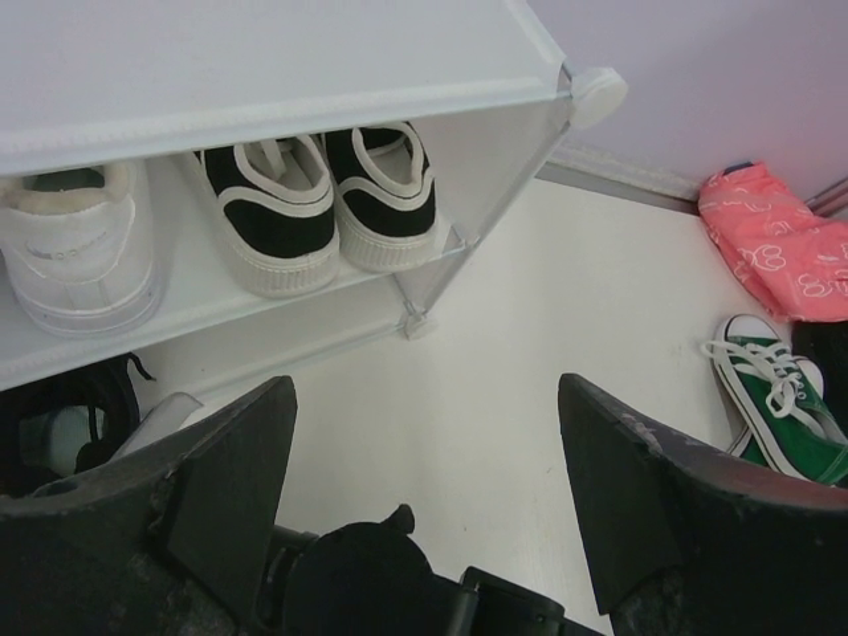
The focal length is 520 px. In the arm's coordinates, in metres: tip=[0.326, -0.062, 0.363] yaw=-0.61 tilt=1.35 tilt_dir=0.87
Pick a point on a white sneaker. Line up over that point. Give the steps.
White sneaker: pixel (74, 225)
Going straight down, the gripper lands at: (290, 506)
Gap right in the image ≈ -0.130 m
Gap up in the image ≈ 0.087 m
Image right, in the arm's axes = (cos(yaw), sin(yaw)) = (cos(-0.61), sin(-0.61)) = (0.820, -0.573)
Image up, in the arm's axes = (-sin(yaw), cos(yaw)) = (0.573, 0.820)
Move = gap right · image right + gap up · image up = -0.130 · (0.820, -0.573) + 0.087 · (0.573, 0.820) = (-0.057, 0.146) m
Goal = tip + move = (0.326, -0.062) + (-0.057, 0.146) = (0.269, 0.084) m
Length of the move = √((-0.057)² + 0.146²) = 0.157 m
Lined up to begin with (within 0.02 m)? 0.157 ≥ 0.02, so no
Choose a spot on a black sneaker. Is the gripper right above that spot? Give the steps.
Black sneaker: pixel (380, 168)
Going straight down, the gripper lands at: (290, 506)
Gap right in the image ≈ 0.014 m
Gap up in the image ≈ 0.190 m
Image right, in the arm's axes = (cos(yaw), sin(yaw)) = (cos(-0.61), sin(-0.61)) = (0.820, -0.573)
Image up, in the arm's axes = (-sin(yaw), cos(yaw)) = (0.573, 0.820)
Move = gap right · image right + gap up · image up = 0.014 · (0.820, -0.573) + 0.190 · (0.573, 0.820) = (0.120, 0.148) m
Goal = tip + move = (0.326, -0.062) + (0.120, 0.148) = (0.446, 0.086) m
Length of the move = √(0.120² + 0.148²) = 0.191 m
Lined up (within 0.02 m)? 0.191 ≥ 0.02, so no
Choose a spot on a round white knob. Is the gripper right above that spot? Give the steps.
Round white knob: pixel (599, 89)
Going straight down, the gripper lands at: (290, 506)
Gap right in the image ≈ 0.103 m
Gap up in the image ≈ 0.178 m
Image right, in the arm's axes = (cos(yaw), sin(yaw)) = (cos(-0.61), sin(-0.61)) = (0.820, -0.573)
Image up, in the arm's axes = (-sin(yaw), cos(yaw)) = (0.573, 0.820)
Move = gap right · image right + gap up · image up = 0.103 · (0.820, -0.573) + 0.178 · (0.573, 0.820) = (0.186, 0.087) m
Goal = tip + move = (0.326, -0.062) + (0.186, 0.087) = (0.512, 0.025) m
Length of the move = √(0.186² + 0.087²) = 0.205 m
Lined up (within 0.02 m)? 0.205 ≥ 0.02, so no
